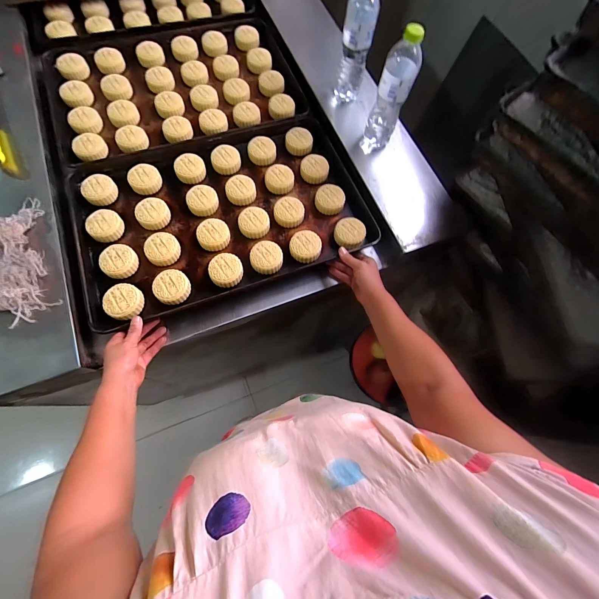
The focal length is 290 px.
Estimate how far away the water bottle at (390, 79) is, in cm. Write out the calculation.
Edge pixels: (415, 22), (370, 153)
Physical size ≈ 28.8 cm
Size in the image = √((415 - 370)² + (153 - 22)²) = 139 px
Distance from the camera = focal length · physical size / size in the image = 290 · 28.8 / 139 = 60.1 cm
